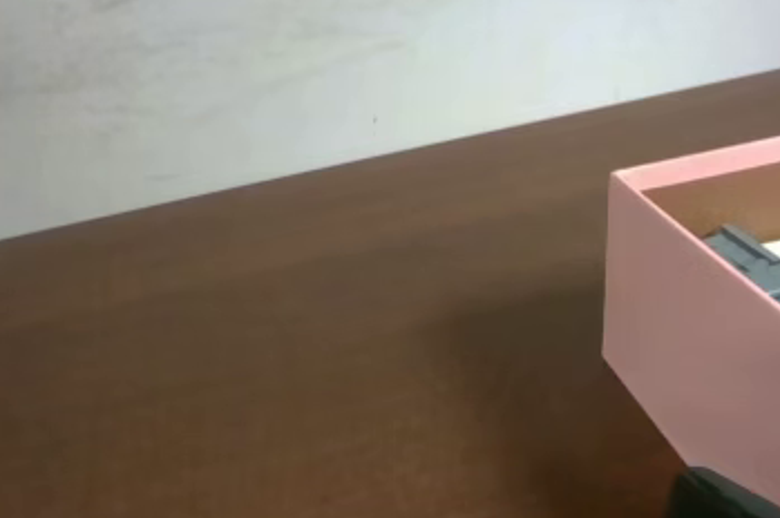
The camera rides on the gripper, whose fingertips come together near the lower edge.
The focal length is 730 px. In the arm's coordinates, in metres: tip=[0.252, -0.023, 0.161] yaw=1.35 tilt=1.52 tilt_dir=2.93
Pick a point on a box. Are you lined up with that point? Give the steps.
Box: at (772, 411)
Where the gripper would land if lowered straight down: below the picture
Gap right in the picture ≈ 0.133 m
Gap up in the picture ≈ 0.115 m
Picture right, in the arm's axes = (cos(yaw), sin(yaw)) = (cos(1.35), sin(1.35)) = (0.219, 0.976)
Picture up, in the arm's axes = (-sin(yaw), cos(yaw)) = (-0.976, 0.219)
Move = gap right * picture right + gap up * picture up = 0.133 * (0.219, 0.976) + 0.115 * (-0.976, 0.219) = (-0.083, 0.155) m
New position = tip + move = (0.252, -0.023) + (-0.083, 0.155) = (0.169, 0.132) m
Length of the move = sqrt((-0.083)^2 + 0.155^2) = 0.176 m
Lined up (within 0.02 m)? 0.176 >= 0.02, so no
